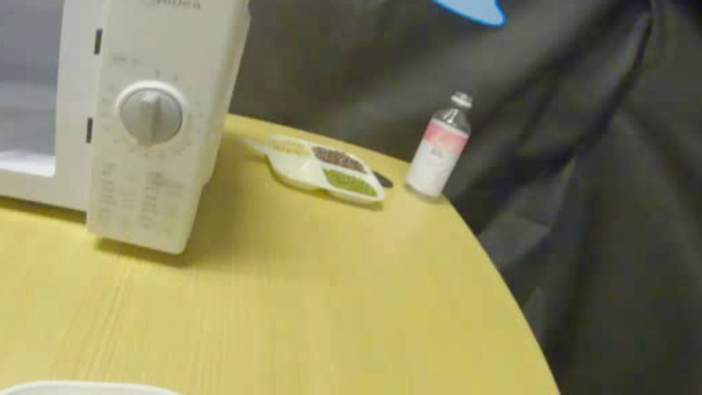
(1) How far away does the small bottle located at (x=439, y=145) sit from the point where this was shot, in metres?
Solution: Somewhere near 0.661 metres.
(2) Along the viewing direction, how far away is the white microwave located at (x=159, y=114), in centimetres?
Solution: About 25.3 centimetres.
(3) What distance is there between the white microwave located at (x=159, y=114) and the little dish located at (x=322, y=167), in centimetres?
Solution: It comes to 35.3 centimetres.
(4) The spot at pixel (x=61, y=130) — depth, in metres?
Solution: Looks like 0.276 metres.
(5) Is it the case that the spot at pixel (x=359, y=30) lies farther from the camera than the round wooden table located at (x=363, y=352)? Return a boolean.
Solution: True
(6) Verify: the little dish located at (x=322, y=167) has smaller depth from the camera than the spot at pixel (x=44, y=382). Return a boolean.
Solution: False
